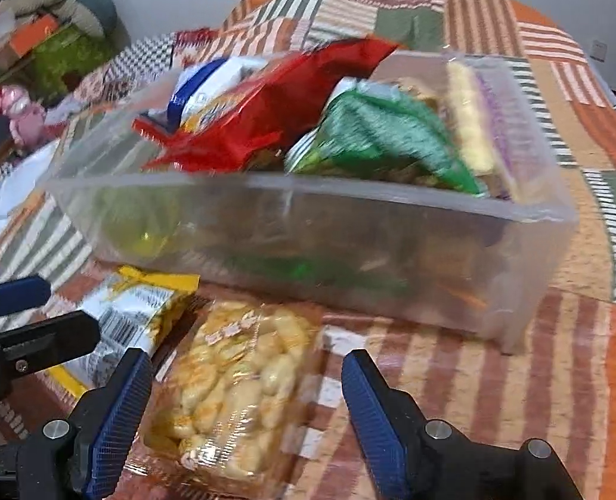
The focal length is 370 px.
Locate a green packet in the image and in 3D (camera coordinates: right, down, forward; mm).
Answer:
(381, 134), at (24, -36, 111)

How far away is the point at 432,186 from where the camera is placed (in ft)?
0.370

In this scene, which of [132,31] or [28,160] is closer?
[28,160]

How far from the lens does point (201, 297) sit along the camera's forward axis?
0.178 m

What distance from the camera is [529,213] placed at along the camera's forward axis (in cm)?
9.4

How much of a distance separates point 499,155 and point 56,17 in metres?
1.740

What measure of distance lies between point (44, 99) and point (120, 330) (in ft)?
5.168

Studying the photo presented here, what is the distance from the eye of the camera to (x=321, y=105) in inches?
5.65

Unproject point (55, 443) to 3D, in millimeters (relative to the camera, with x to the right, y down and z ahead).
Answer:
(-52, 41, 56)

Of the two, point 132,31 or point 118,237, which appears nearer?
point 118,237

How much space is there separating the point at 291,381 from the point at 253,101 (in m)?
0.102

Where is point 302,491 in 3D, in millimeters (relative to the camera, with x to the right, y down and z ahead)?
(1, 84, 109)

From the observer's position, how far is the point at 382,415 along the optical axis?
8.4 centimetres

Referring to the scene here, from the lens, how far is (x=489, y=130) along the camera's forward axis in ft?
0.461

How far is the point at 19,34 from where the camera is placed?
92.1 centimetres

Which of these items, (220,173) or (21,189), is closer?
(220,173)

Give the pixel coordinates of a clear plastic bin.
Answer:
[315, 236]

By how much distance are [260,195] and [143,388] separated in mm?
73

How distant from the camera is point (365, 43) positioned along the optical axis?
146mm
